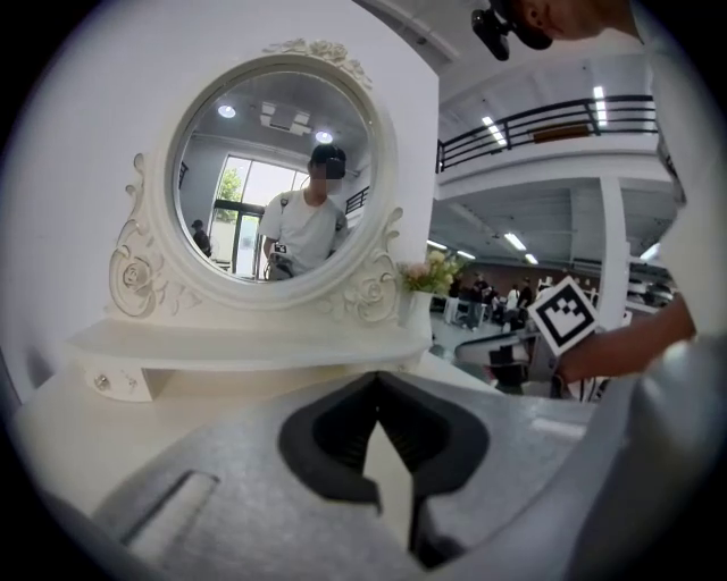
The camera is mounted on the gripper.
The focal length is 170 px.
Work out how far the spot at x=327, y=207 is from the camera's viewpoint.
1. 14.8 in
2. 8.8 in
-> 1
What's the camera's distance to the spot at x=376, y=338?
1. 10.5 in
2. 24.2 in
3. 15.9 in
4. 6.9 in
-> 3
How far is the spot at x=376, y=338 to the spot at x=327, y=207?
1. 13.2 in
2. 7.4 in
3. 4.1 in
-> 1
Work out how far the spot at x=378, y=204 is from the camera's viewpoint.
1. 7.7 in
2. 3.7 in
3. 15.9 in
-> 3
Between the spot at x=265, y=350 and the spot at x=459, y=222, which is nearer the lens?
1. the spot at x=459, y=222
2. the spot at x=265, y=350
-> 2
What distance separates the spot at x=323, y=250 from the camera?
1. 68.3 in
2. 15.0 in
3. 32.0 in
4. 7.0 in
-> 2
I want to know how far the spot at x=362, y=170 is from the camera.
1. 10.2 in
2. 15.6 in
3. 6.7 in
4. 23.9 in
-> 2
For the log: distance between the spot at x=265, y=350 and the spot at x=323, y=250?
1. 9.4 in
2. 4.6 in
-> 1
